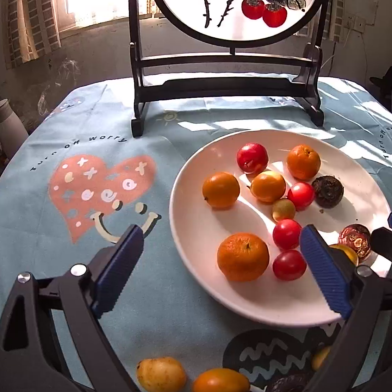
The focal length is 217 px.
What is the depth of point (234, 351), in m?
0.131
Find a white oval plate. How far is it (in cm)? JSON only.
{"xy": [314, 303], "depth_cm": 15.3}
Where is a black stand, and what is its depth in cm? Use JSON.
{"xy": [227, 84], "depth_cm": 39.2}
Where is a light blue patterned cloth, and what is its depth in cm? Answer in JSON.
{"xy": [80, 190], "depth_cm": 23.4}
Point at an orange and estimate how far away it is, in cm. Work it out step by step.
Position in the image: (221, 189)
Endpoints: (201, 190), (240, 190)
Size in pixels = 240 - 201 = 39 px
Real size ≈ 4.0 cm
Depth = focal length × real size / size in pixels = 217 × 4.0 / 39 = 22.3 cm
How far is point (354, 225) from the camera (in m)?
0.193
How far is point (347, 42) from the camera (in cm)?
88.4
